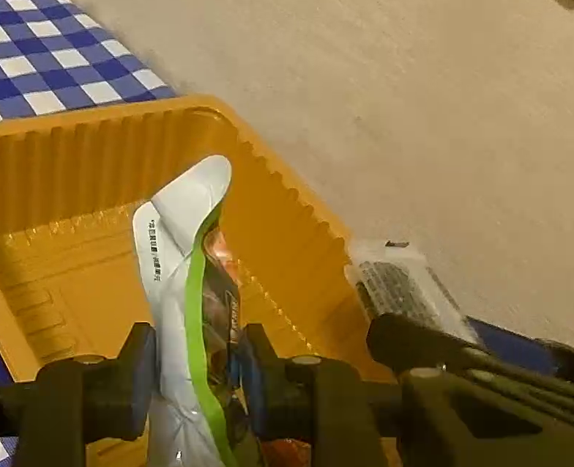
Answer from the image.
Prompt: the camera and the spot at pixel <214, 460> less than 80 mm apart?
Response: no

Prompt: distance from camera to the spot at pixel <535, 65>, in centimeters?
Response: 30

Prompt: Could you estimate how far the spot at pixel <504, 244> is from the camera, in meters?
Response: 0.35

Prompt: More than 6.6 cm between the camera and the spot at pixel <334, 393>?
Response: yes

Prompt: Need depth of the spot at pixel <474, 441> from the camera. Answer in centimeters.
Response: 7

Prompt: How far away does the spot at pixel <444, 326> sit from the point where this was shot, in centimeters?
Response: 21

